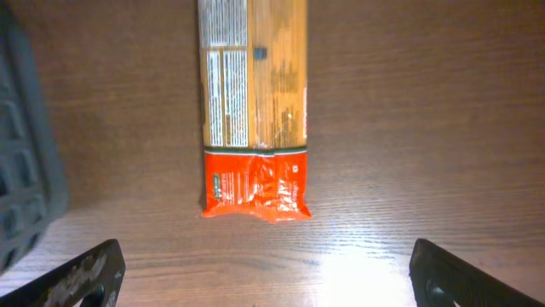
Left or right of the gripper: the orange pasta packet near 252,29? To center on the orange pasta packet near 252,29, the arm must translate left.
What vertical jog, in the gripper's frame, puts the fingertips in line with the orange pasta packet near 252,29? In the wrist view, the vertical jog that puts the tool tip in line with the orange pasta packet near 252,29 is 0.069 meters up.
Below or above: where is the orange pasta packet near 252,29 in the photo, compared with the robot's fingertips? In the photo, the orange pasta packet near 252,29 is above the robot's fingertips.
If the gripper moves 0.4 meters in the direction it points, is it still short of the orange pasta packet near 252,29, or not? No
